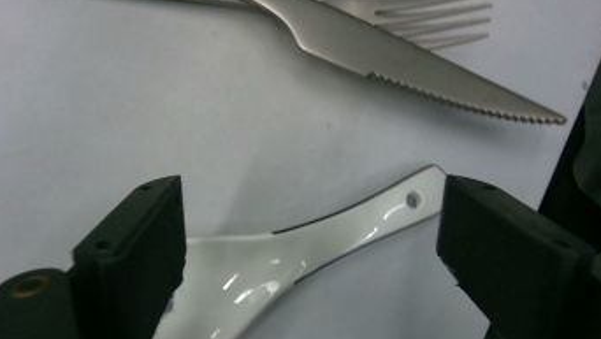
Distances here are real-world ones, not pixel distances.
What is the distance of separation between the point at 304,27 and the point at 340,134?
0.135ft

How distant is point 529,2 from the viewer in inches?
6.36

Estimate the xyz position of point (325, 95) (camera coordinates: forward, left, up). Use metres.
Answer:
(0.148, -0.010, 0.029)

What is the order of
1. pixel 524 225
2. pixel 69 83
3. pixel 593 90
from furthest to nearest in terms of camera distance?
pixel 593 90
pixel 69 83
pixel 524 225

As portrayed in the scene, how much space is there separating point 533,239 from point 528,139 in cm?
9.9

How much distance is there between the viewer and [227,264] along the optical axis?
137 mm

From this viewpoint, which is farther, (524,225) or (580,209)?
(580,209)

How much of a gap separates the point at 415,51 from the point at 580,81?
0.078m

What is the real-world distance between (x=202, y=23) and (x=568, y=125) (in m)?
0.151

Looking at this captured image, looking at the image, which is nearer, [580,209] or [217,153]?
[217,153]

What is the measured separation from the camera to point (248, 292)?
0.448 feet

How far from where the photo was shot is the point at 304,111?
147 mm

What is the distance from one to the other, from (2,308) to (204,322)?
3.39 inches

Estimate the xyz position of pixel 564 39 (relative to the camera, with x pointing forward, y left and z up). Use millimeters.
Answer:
(161, -109, 54)

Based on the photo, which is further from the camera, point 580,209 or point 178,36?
point 580,209

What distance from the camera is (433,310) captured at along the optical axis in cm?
14.5

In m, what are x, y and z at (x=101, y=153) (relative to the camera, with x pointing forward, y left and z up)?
(0.137, 0.073, 0.006)

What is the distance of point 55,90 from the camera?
0.450ft

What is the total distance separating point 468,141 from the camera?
0.153 m

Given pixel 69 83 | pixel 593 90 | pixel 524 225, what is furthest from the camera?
pixel 593 90

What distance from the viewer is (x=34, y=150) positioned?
0.440ft

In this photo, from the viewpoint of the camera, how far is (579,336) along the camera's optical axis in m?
0.068

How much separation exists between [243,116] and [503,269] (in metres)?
0.099
